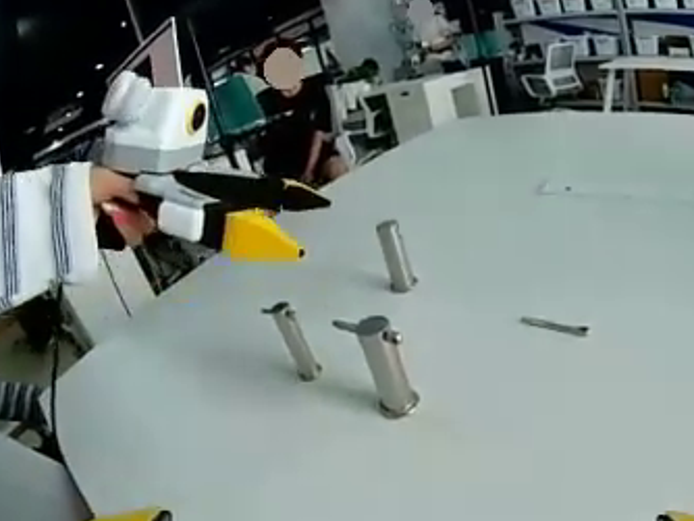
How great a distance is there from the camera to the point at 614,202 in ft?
1.432

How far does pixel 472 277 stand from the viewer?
15.06 inches

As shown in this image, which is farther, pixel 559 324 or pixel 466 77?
pixel 466 77

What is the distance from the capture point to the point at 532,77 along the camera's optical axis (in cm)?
402.2

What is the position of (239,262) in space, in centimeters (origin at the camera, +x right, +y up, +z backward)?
(-15.3, 0.0, -61.6)

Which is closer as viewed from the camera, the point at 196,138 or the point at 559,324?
the point at 559,324

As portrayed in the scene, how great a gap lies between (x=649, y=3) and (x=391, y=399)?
17.414 feet

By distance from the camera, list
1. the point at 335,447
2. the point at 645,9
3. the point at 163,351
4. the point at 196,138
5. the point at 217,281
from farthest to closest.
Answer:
the point at 645,9 → the point at 217,281 → the point at 163,351 → the point at 196,138 → the point at 335,447

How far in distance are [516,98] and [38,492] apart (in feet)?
15.968

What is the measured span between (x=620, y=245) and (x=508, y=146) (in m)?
0.464

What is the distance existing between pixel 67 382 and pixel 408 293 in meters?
0.443

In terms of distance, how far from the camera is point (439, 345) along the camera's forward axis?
31.0 centimetres

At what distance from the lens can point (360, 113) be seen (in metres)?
3.785

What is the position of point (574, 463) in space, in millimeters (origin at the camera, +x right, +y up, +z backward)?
(115, -101, -184)

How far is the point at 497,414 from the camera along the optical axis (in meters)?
0.234

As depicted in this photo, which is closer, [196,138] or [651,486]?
[651,486]

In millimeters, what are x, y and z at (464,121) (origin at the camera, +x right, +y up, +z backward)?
(307, 385, -1121)

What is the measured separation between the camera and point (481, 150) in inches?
30.80

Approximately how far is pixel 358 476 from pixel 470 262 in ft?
0.807

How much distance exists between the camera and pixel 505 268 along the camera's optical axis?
37.8 cm

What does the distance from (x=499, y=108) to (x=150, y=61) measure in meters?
4.063

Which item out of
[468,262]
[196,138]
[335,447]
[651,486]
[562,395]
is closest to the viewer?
[651,486]

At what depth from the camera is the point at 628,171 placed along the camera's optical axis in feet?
1.676
